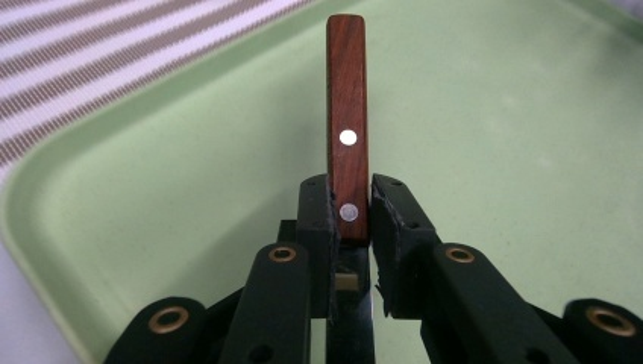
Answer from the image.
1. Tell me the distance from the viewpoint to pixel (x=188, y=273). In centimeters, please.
I'd estimate 12.5 centimeters.
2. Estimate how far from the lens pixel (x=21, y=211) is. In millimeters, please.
It's 120 millimeters away.
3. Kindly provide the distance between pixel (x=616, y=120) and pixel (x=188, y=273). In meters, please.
It comes to 0.260 meters.
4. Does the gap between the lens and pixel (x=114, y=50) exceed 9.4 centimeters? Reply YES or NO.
YES
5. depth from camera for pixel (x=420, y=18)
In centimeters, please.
About 22.4 centimeters.
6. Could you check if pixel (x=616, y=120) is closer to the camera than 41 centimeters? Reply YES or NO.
YES
